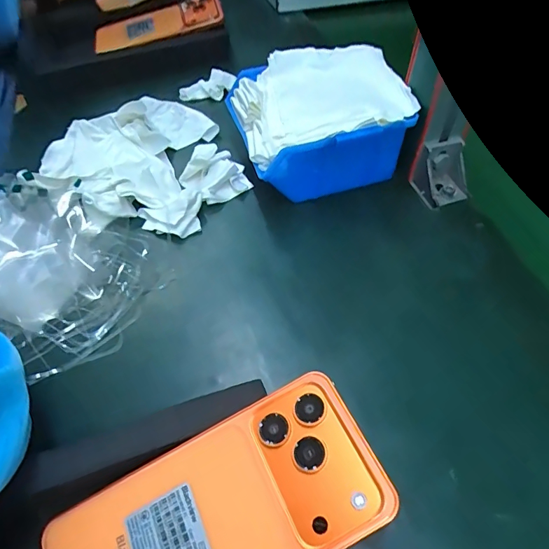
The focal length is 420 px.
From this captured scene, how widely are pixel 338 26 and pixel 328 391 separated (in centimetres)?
56.0

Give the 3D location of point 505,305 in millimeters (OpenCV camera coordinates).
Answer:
(161, 22, 292)

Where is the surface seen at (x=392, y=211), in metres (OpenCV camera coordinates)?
(0.100, -0.053, 0.354)

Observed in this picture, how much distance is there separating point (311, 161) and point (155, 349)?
184mm

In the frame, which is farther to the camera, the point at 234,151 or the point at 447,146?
the point at 234,151

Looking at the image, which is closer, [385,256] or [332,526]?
[332,526]

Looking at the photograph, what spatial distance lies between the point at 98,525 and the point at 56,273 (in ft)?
0.62

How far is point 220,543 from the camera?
0.630 ft

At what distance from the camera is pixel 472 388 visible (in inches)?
10.34

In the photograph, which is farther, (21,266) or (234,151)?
(234,151)

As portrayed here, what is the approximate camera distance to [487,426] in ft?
0.81

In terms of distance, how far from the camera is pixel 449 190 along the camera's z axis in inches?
13.93

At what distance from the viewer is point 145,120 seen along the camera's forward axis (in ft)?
1.33

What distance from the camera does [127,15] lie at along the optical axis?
0.46 m

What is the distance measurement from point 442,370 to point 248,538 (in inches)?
6.18

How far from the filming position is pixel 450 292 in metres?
0.30

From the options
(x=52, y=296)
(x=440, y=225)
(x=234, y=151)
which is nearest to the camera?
(x=52, y=296)

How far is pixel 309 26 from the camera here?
1.874 ft

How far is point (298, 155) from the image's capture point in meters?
0.32

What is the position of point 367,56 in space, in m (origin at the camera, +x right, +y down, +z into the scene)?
(0.080, -0.189, 0.361)

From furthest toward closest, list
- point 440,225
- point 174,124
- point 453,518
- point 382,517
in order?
point 174,124 > point 440,225 > point 453,518 > point 382,517

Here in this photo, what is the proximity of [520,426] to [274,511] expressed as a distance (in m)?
0.16

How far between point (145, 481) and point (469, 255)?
26.9cm
